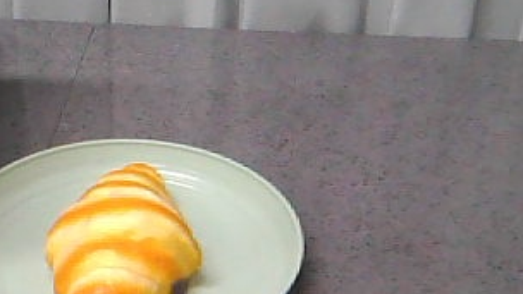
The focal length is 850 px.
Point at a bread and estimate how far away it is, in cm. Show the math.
Pixel: (123, 243)
Opposite edges: (53, 287), (181, 217)
Span in pixels = sqrt((181 - 53)^2 + (287 - 217)^2) = 146 px
True span ≈ 7.6 cm
Depth = focal length * true span / span in pixels = 850 * 7.6 / 146 = 44.2 cm
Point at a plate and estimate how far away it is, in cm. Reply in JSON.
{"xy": [248, 231], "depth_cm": 50.1}
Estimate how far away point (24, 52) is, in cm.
74.1
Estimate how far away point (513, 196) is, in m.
0.557
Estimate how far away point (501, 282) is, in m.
0.480
